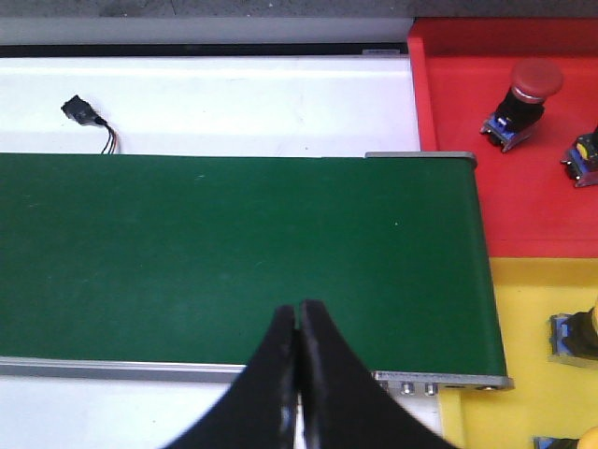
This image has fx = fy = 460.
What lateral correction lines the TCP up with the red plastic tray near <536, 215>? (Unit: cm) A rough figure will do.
Right by 19 centimeters
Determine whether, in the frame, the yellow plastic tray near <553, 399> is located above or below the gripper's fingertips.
Below
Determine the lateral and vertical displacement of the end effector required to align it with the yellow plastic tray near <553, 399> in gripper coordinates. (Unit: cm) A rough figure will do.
Right by 17 centimeters; down by 15 centimeters
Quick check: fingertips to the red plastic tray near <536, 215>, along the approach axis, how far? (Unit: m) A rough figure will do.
0.24 meters
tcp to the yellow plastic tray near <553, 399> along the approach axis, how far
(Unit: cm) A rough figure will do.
14 centimeters
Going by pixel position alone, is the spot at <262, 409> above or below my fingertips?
Below
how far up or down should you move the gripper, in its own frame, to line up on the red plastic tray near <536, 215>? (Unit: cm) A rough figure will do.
Down by 6 centimeters
